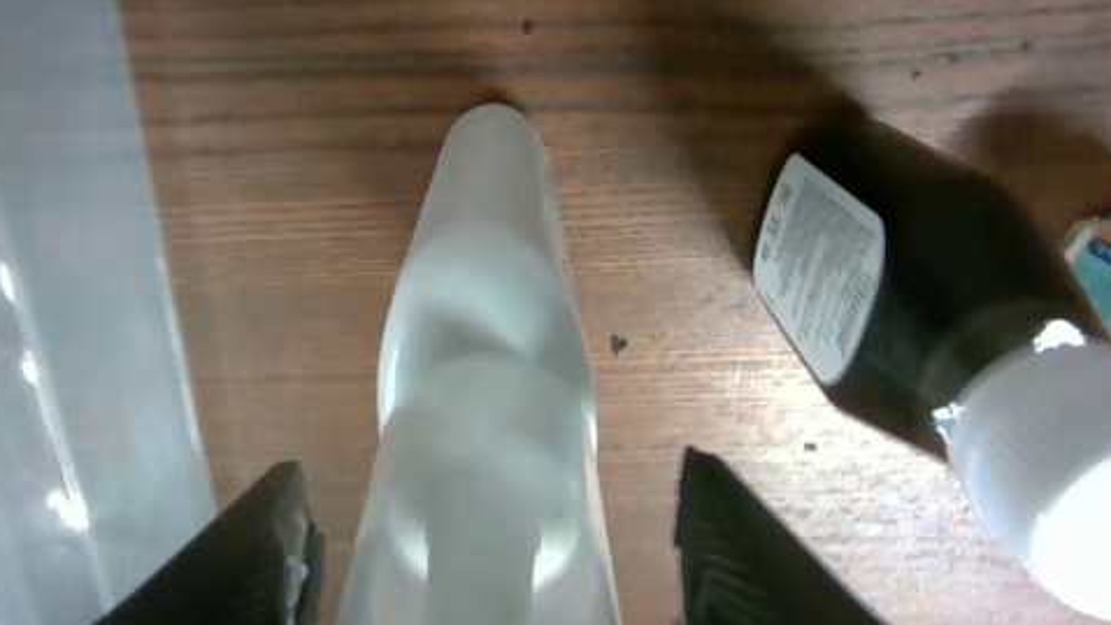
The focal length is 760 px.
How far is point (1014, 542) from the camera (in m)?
0.098
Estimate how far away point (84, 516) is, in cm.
24.7
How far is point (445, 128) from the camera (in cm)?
19.1
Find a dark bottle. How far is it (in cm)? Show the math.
Position in the image: (916, 284)
Endpoints: (927, 452), (1081, 297)
Apparent span = √((1081 - 927)² + (452 - 297)²) = 218 px
Actual span ≈ 3.3 cm
Distance = focal length · actual span / apparent span = 760 · 3.3 / 218 = 11.5 cm
